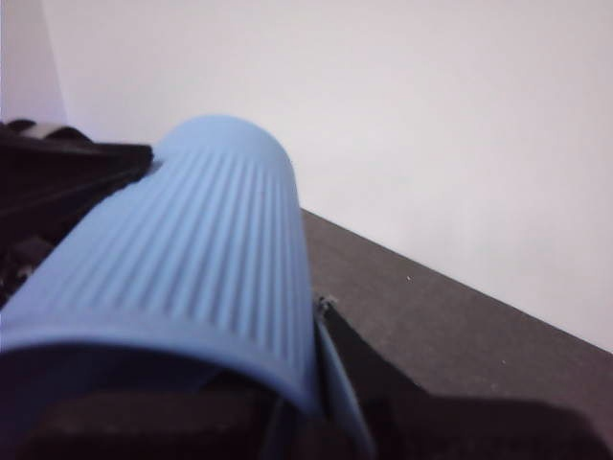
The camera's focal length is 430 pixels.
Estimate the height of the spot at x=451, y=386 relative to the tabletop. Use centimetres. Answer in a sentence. It's 0.0 cm up.
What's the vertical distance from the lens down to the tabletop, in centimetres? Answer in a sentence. The camera is at 50.6 cm.
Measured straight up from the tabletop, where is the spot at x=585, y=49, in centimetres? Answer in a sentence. It's 41.5 cm up.
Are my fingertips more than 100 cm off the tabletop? no
